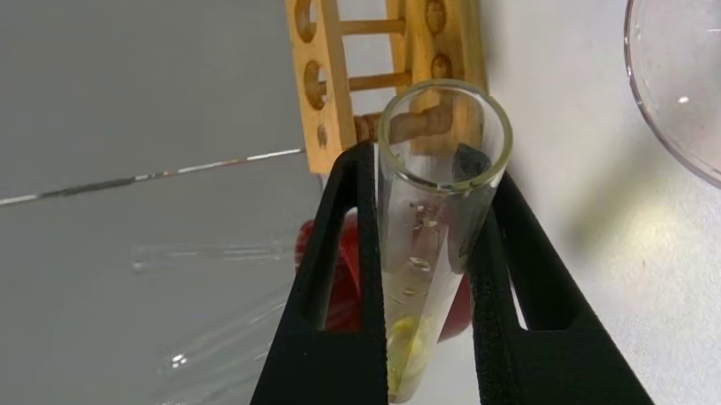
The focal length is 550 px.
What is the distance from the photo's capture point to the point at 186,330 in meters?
0.436

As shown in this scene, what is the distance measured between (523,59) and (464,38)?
32 mm

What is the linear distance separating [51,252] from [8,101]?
0.104 meters

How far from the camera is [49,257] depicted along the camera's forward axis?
38.0 centimetres

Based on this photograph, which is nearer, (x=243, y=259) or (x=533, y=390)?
(x=533, y=390)

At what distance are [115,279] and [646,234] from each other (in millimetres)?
349

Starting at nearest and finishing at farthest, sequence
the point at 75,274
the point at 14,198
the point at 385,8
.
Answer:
the point at 385,8 → the point at 14,198 → the point at 75,274

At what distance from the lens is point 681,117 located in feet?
0.617

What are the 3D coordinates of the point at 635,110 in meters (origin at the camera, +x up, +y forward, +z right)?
(0.035, 0.207, 0.105)

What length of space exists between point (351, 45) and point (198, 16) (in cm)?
12.0

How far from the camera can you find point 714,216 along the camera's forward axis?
19.1cm

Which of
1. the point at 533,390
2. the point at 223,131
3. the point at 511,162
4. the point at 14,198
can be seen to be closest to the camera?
the point at 533,390

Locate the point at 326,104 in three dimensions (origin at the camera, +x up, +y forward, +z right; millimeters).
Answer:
(43, 239, -15)

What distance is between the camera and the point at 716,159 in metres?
0.167

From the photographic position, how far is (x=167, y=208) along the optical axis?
1.363 feet

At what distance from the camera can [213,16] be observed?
413mm

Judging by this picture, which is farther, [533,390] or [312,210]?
[312,210]

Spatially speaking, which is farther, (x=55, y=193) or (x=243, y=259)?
(x=243, y=259)

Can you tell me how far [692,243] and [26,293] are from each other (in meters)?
0.393

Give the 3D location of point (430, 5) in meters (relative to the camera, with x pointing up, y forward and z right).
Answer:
(0.102, 0.280, 0.036)

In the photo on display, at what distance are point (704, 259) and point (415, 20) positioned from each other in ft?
0.580

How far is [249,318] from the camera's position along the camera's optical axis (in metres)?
0.461

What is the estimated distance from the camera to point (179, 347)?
0.435 m
